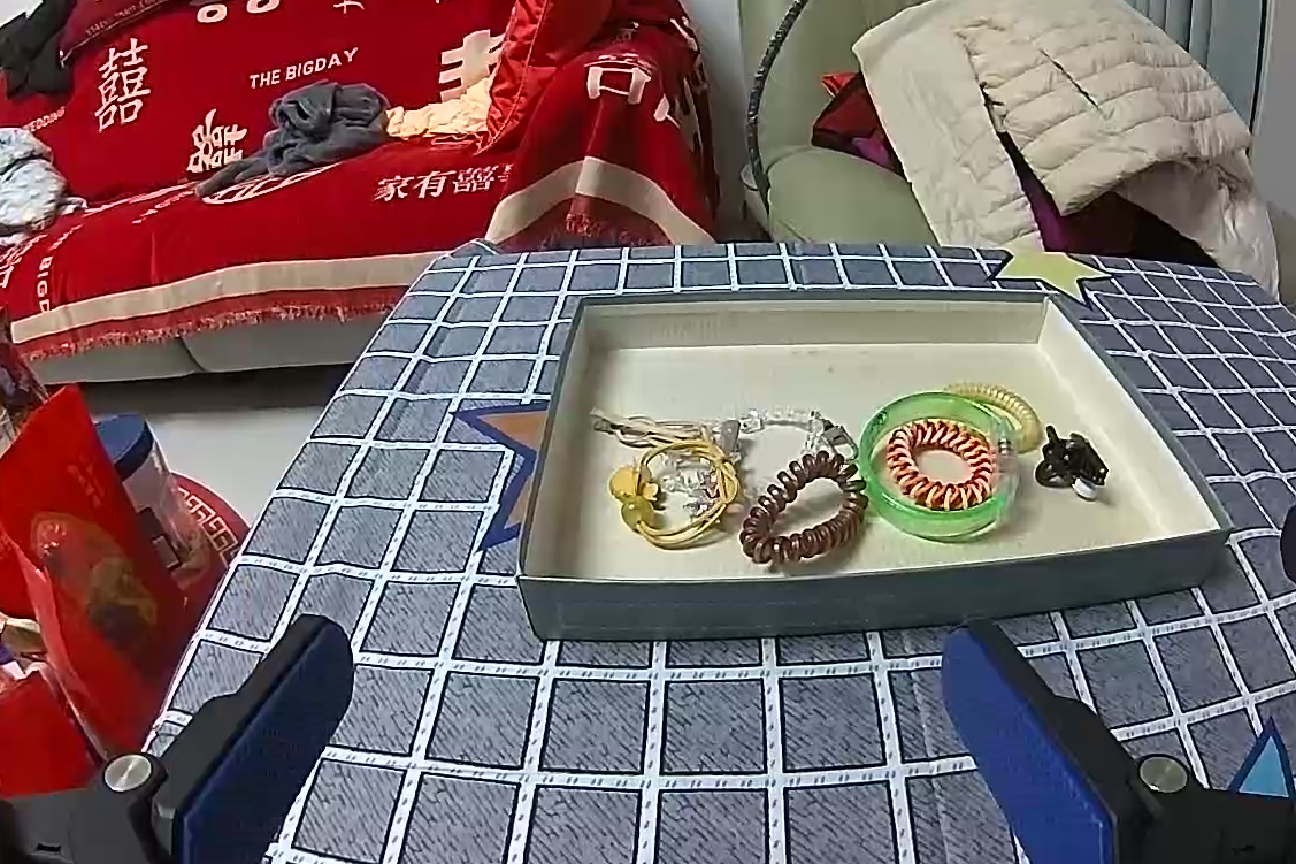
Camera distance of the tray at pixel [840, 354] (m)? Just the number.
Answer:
0.397
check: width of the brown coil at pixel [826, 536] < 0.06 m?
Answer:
Yes.
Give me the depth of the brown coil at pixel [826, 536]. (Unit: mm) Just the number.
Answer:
266
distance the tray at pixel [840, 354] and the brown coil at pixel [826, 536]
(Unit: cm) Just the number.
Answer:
16.0
